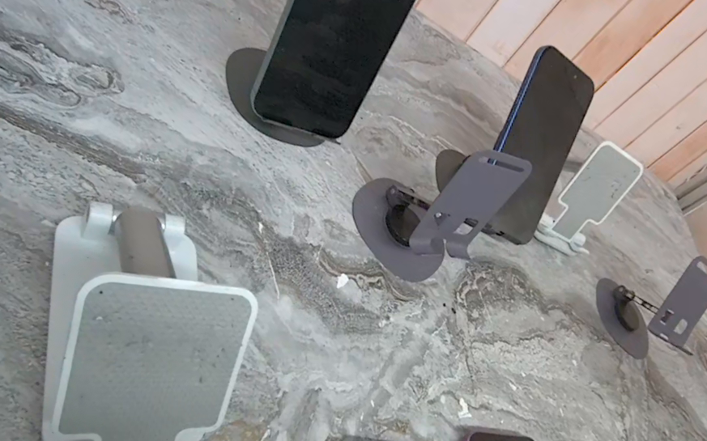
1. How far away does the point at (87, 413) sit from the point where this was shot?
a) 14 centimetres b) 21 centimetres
b
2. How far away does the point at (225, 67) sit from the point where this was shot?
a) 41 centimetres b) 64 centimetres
a
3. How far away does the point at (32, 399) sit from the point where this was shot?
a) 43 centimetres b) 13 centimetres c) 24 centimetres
c
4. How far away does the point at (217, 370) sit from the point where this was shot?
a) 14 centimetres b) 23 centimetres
b
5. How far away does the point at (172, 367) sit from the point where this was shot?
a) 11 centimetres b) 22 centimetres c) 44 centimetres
b
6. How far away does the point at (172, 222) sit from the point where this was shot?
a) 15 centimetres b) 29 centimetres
b
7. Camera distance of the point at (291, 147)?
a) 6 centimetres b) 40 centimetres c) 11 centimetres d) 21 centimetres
b
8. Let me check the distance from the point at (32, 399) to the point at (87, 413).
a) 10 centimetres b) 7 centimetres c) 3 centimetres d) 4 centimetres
d
